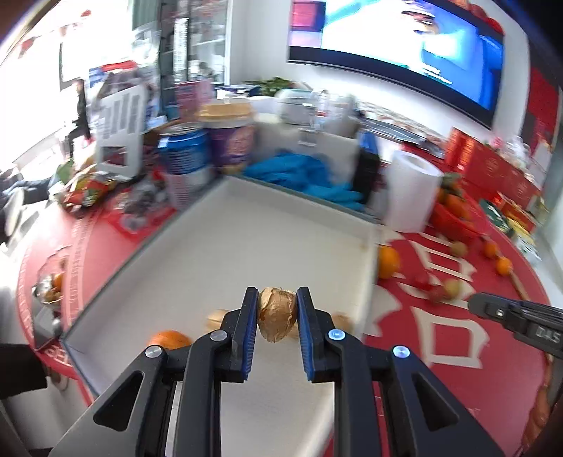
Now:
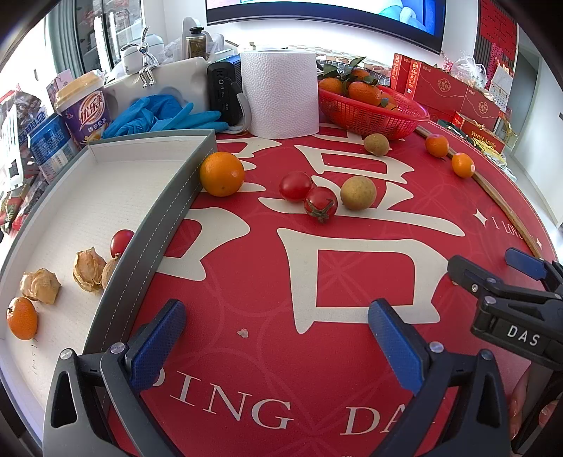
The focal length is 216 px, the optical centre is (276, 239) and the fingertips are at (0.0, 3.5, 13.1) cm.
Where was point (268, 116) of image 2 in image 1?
[400, 214]
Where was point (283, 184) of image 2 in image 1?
[418, 278]
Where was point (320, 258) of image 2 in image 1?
[432, 327]
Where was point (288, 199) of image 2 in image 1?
[417, 287]
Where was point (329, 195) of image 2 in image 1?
[442, 291]
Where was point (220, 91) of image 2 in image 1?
[366, 177]
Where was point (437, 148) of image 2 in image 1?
[490, 253]
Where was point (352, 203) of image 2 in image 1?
[449, 296]
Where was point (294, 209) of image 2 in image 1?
[420, 294]
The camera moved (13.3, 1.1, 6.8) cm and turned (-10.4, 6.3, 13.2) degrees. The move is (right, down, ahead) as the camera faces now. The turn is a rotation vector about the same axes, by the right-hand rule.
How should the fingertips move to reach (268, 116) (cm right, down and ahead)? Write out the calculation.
Same point in image 1: (400, 214)
Lens distortion: too large to triangulate
Estimated depth ≈ 19.8 cm
Right of the camera ≈ -0.8 cm
Down from the camera ≈ -12.8 cm
From the fingertips = (right, down, depth) − fingertips = (-0.8, -12.8, 19.8) − (0.0, 3.5, 13.1) = (-0.8, -16.3, 6.7) cm
Between the fingers? no
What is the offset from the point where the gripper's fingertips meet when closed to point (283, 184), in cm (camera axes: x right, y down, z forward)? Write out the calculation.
Same point in image 1: (418, 278)
Lens distortion: too large to triangulate
Estimated depth ≈ 15.1 cm
Right of the camera = (x − centre x) × depth / focal length = (283 − 276) × 15.1 / 216 = 0.5 cm
Down from the camera = (y − centre y) × depth / focal length = (184 − 239) × 15.1 / 216 = -3.8 cm
From the fingertips = (right, down, depth) − fingertips = (0.5, -3.8, 15.1) − (0.0, 3.5, 13.1) = (0.5, -7.3, 2.0) cm
Between the fingers? no
